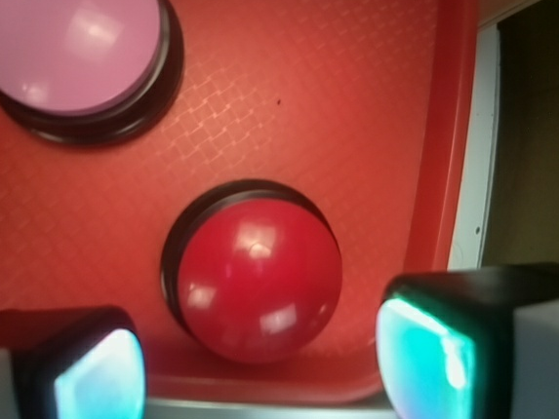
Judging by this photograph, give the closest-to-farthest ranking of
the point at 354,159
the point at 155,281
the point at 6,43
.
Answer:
the point at 6,43 → the point at 155,281 → the point at 354,159

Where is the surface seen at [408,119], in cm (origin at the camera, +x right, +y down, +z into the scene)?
(7.4, -5.2, 18.6)

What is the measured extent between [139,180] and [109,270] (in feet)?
0.146

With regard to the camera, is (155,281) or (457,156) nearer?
(155,281)

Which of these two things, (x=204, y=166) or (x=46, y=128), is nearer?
(x=46, y=128)

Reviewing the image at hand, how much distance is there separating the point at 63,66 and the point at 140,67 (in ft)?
0.090

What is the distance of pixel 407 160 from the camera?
0.612 ft

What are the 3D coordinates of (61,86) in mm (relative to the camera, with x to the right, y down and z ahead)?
(-78, -45, 108)

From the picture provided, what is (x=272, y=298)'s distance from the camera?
13.1cm

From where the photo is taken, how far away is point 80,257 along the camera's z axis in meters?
0.141

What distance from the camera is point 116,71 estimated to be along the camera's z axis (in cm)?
11.3

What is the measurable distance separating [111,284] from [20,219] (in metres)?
0.050

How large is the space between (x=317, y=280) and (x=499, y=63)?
0.649 feet

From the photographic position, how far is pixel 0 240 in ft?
0.432

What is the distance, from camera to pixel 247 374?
15.9 cm

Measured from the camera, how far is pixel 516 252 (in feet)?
0.661

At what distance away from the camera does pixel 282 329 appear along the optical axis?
134 millimetres

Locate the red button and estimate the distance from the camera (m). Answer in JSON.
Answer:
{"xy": [259, 276], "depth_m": 0.129}
